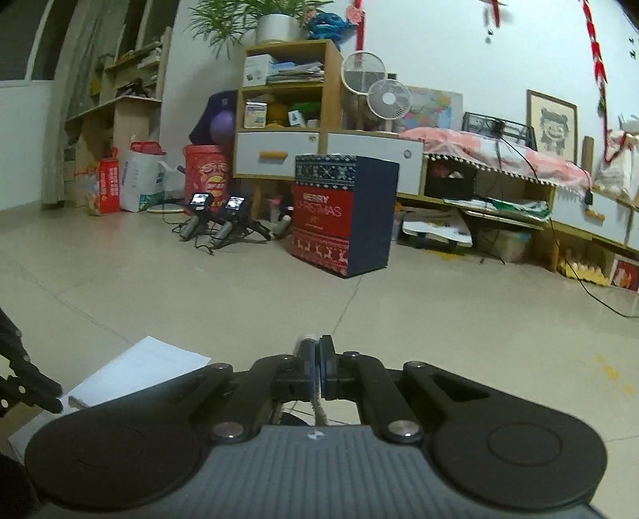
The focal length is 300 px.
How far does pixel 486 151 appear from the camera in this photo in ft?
2.890

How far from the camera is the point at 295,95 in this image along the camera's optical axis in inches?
43.02

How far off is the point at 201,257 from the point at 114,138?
127.8 cm

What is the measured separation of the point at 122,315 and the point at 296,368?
502mm

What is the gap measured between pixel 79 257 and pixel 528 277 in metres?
1.506

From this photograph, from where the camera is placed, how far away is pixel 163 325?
45.7 cm

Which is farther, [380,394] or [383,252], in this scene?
[383,252]

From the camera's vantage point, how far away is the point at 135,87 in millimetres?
1405

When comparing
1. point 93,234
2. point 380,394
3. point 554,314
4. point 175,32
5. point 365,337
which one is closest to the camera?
point 380,394

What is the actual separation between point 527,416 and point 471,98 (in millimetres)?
1455

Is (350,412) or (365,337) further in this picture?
(365,337)

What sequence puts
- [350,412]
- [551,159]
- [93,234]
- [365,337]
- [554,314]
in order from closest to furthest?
[350,412] → [365,337] → [554,314] → [551,159] → [93,234]

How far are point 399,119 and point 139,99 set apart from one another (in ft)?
4.946

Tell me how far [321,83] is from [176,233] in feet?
2.625

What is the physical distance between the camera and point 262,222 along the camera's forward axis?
4.146ft

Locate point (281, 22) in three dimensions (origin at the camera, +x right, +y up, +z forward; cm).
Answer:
(-14.7, 109.3, 96.4)

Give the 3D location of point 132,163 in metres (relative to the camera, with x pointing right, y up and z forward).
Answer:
(-1.008, 0.590, 1.341)

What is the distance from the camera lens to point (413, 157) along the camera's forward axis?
97.7 centimetres

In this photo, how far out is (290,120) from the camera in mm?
1097

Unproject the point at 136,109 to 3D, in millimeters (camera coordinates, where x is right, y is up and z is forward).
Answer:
(-1123, 1017, 1416)

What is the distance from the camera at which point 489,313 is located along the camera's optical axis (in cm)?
59.2

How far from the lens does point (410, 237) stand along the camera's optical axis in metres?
1.087
